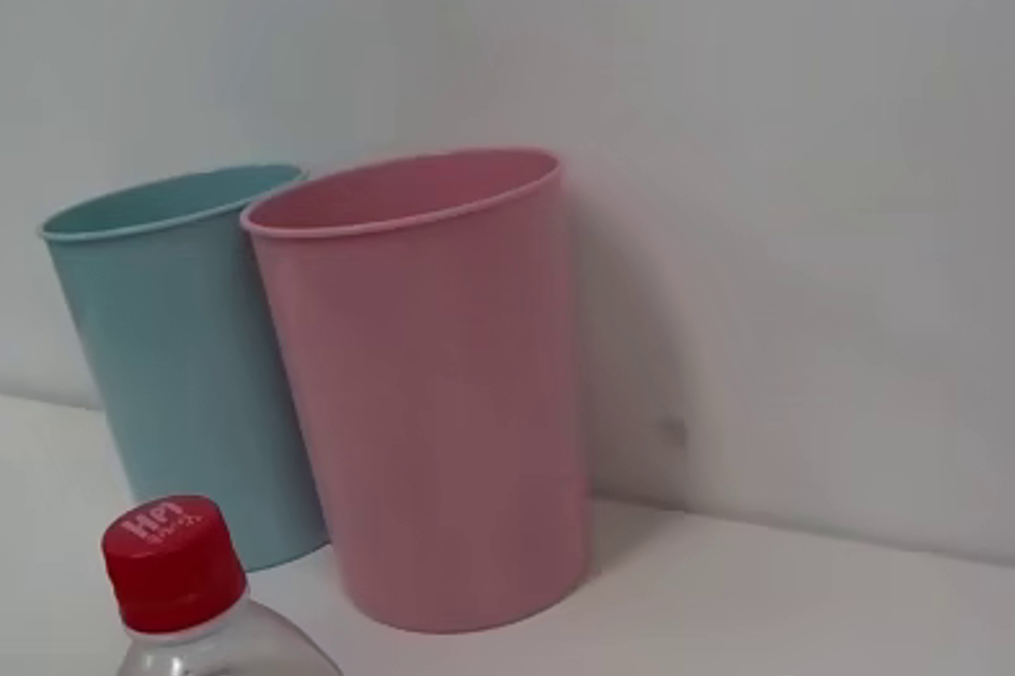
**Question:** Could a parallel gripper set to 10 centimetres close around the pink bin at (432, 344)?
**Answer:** no

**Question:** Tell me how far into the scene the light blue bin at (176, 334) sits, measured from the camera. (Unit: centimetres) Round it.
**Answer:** 56 centimetres

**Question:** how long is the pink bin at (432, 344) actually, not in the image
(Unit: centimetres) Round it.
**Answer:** 27 centimetres

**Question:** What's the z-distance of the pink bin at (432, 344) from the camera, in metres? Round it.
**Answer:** 0.47 metres

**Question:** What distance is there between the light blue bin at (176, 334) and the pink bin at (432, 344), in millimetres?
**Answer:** 167 millimetres

